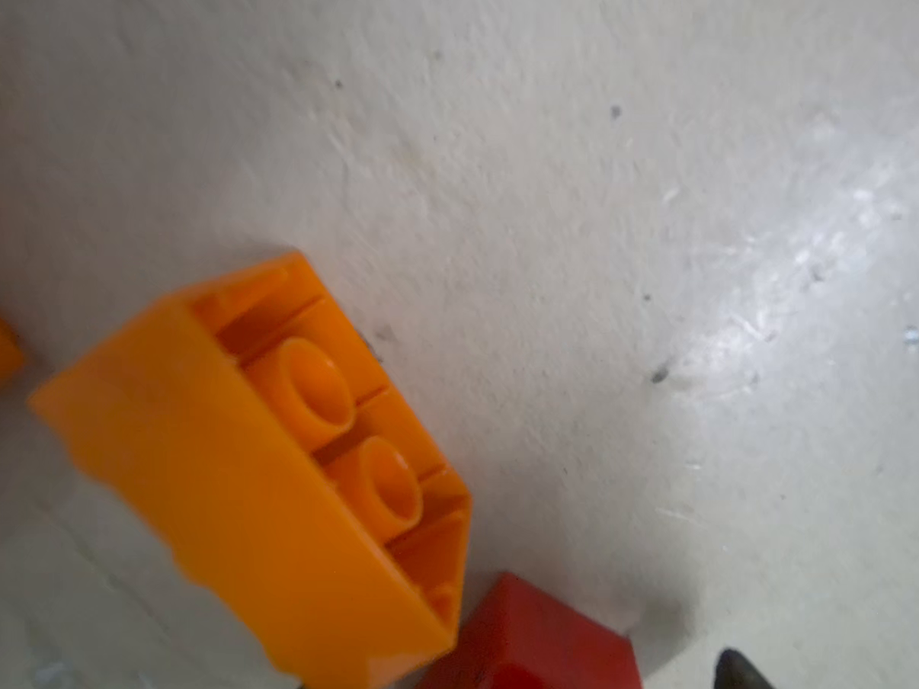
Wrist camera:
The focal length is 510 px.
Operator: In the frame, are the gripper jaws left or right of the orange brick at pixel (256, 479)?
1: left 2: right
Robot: 2
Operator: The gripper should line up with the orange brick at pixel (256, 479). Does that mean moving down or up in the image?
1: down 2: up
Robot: 2
